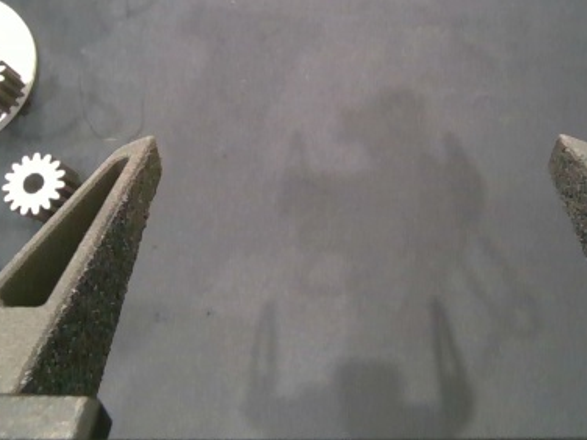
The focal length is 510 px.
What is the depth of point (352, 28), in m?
0.38
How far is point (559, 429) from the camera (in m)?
0.29
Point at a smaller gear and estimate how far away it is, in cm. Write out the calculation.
Position in the image: (42, 181)
Endpoints: (18, 213), (56, 159)
Apparent span = sqrt((56 - 18)^2 + (213 - 159)^2) = 66 px
Real span ≈ 4.1 cm
Distance = focal length * real span / apparent span = 510 * 4.1 / 66 = 31.7 cm
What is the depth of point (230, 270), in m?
0.33
